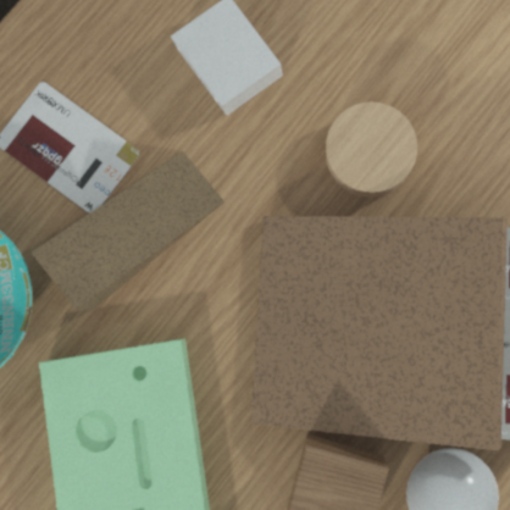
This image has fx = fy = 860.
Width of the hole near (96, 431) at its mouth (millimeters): 27
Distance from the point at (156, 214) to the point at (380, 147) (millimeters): 154
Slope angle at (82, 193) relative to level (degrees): 0
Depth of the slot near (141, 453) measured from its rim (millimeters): 3
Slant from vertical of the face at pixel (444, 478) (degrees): 54
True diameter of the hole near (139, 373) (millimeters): 10
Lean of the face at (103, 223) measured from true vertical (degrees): 70
